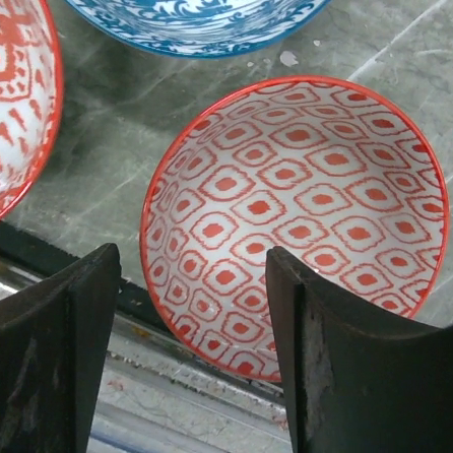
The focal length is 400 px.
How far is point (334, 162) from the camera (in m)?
0.180
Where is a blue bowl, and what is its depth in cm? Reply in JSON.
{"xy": [198, 11], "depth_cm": 16.2}
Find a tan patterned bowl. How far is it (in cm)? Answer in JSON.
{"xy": [307, 164], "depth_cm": 18.3}
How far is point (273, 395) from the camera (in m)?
0.102
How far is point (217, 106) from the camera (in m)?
0.132
